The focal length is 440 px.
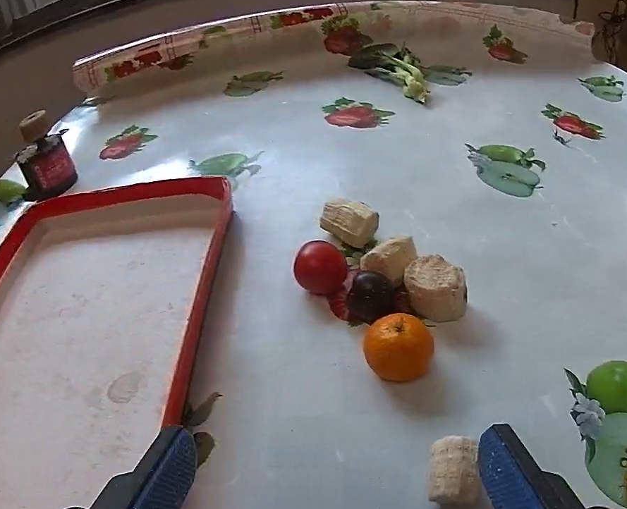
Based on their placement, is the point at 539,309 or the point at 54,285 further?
the point at 54,285

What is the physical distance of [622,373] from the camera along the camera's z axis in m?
0.201

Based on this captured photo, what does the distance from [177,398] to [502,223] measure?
0.832ft

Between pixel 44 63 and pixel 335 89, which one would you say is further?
pixel 44 63

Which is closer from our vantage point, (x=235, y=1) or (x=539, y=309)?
(x=539, y=309)

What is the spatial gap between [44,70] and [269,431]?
1.639 meters

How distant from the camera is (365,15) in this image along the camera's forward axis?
0.606m

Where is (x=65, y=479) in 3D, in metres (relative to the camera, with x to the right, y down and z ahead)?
(-0.136, 0.114, 0.182)

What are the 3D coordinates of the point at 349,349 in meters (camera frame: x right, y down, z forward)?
(0.020, 0.052, 0.234)

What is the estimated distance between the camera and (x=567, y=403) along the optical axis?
7.61 inches

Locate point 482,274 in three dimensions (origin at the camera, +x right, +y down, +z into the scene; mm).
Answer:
(110, 11, 268)

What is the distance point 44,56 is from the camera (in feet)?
4.060

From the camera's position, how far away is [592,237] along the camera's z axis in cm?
28.8

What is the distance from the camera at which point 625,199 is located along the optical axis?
0.326 meters

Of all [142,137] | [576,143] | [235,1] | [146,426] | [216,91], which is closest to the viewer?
[146,426]

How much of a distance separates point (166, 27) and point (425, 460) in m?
1.453

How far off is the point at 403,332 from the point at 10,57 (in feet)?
5.724

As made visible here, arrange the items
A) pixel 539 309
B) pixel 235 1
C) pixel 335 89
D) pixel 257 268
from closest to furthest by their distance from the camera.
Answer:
pixel 539 309 < pixel 257 268 < pixel 335 89 < pixel 235 1

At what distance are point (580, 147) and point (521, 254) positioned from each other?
21.5 centimetres

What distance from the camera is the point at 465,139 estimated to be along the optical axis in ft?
1.322

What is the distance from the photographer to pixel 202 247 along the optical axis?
0.309 meters

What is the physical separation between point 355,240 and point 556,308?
0.139 m

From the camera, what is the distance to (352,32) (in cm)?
62.2
